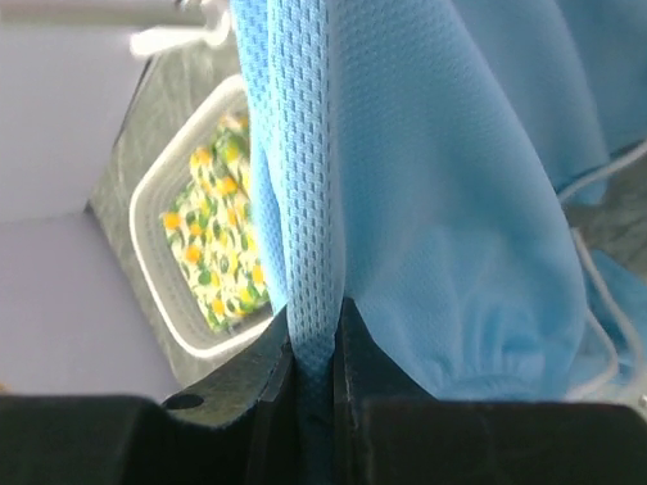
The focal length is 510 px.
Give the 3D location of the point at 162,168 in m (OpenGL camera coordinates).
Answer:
(-0.197, 0.090, -0.626)

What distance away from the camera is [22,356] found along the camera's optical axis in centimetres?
80.1

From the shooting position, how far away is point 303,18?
0.09 meters

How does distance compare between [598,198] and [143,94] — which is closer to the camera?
[598,198]

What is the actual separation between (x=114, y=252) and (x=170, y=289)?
1.006 ft

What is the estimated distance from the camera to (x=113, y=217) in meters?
0.91

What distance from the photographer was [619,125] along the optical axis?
0.32 metres

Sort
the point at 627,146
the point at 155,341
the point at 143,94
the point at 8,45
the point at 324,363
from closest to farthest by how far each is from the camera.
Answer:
the point at 324,363 → the point at 627,146 → the point at 8,45 → the point at 143,94 → the point at 155,341

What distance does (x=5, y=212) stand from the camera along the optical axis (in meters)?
0.87

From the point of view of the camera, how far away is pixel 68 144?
81.3 centimetres

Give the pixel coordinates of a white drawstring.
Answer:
[598, 329]

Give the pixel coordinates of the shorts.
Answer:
(433,173)

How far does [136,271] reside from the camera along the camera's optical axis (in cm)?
89.5

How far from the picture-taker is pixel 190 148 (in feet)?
1.96

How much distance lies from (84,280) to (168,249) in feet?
0.98

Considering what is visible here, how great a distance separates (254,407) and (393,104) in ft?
0.33

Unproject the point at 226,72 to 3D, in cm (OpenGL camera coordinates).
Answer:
(-12.1, 21.3, -63.6)

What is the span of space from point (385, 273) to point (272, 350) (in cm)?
7.1

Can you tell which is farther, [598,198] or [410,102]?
[598,198]
